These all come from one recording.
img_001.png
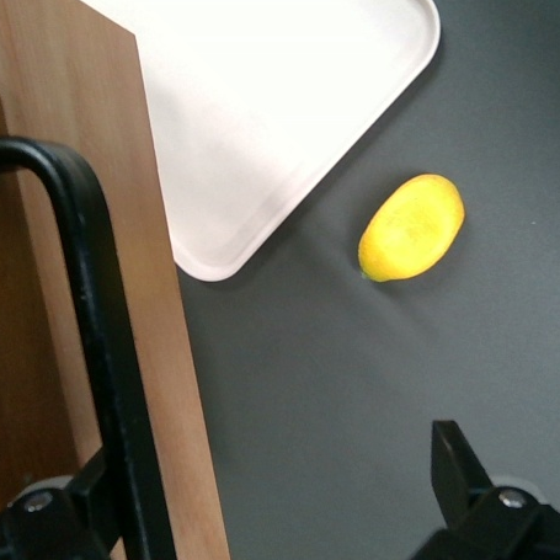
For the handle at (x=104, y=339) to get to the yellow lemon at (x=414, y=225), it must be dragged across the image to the right.
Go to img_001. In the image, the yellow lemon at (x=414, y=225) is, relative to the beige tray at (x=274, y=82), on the right.
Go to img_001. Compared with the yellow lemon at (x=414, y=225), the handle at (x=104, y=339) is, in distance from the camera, closer.
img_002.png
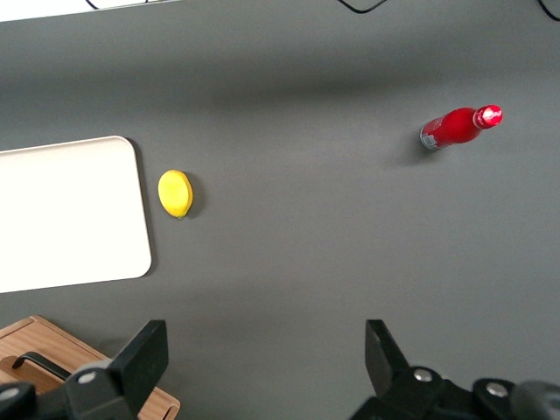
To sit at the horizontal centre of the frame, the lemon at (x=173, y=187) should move right.
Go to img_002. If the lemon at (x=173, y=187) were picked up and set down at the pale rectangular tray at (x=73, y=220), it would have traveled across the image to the left.
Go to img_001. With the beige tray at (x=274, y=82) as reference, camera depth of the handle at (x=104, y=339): closer.
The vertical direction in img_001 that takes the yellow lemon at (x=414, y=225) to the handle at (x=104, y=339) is down.
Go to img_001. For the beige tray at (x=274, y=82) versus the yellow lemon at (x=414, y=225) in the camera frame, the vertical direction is up.
